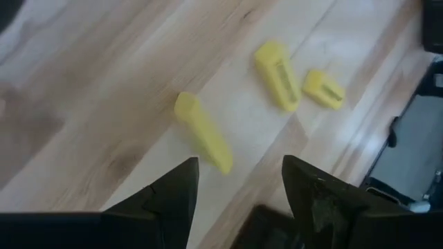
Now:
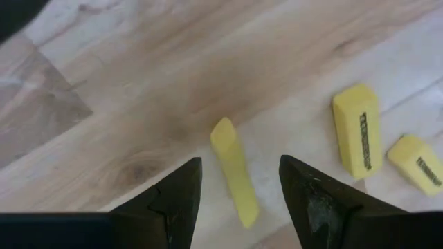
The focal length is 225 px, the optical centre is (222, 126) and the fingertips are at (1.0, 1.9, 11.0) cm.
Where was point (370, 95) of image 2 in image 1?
[278, 46]
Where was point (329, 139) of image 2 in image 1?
[260, 87]
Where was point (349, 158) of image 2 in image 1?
[279, 98]
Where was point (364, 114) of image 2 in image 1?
[278, 61]
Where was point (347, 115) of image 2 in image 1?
[267, 66]
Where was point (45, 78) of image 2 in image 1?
[6, 102]
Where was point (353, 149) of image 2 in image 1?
[279, 90]
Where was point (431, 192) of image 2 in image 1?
[337, 106]
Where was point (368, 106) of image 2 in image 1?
[280, 55]
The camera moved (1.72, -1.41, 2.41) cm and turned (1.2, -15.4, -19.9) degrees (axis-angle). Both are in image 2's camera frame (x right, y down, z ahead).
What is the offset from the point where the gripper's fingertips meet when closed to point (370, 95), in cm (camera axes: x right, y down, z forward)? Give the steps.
Same point in image 1: (278, 46)
Lens distortion: small
Corrected for the turn = (278, 46) rotated by (-1.2, 15.4, 19.9) degrees = (374, 79)
Shift in y = 79 − 95 = -16 px
Pixels from centre = 79 − 126 = -47 px
Depth = (focal length × move down − pixels from centre × move ahead) ÷ shift = (225 × (-1.41) − (-47) × 2.41) ÷ (-16) = (-317.25 − (-113.27)) ÷ (-16) = -203.98 ÷ (-16) = 12.7 cm
Right of the camera = (x − centre x) × depth ÷ focal length = (370 − 222) × 12.7 ÷ 225 = 8.4 cm
Down from the camera = (y − centre y) × depth ÷ focal length = (95 − 126) × 12.7 ÷ 225 = -1.7 cm
Offset = (right, down, depth) − fingertips = (8.4, -1.7, 12.7) − (1.0, 1.9, 11.0) = (7.4, -3.6, 1.7) cm
Between the fingers? no
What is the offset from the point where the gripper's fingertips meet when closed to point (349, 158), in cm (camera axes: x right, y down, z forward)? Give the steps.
Same point in image 1: (279, 98)
Lens distortion: small
Corrected for the turn = (279, 98) rotated by (-1.2, 15.4, 19.9) degrees = (355, 134)
Shift in y = 134 − 158 = -24 px
Pixels from centre = 134 − 126 = 8 px
Depth = (focal length × move down − pixels from centre × move ahead) ÷ shift = (225 × (-1.41) − 8 × 2.41) ÷ (-24) = (-317.25 − 19.28) ÷ (-24) = -336.53 ÷ (-24) = 14.0 cm
Right of the camera = (x − centre x) × depth ÷ focal length = (349 − 222) × 14.0 ÷ 225 = 7.9 cm
Down from the camera = (y − centre y) × depth ÷ focal length = (158 − 126) × 14.0 ÷ 225 = 2.0 cm
Offset = (right, down, depth) − fingertips = (7.9, 2.0, 14.0) − (1.0, 1.9, 11.0) = (6.9, 0.1, 3.0) cm
Between the fingers? no
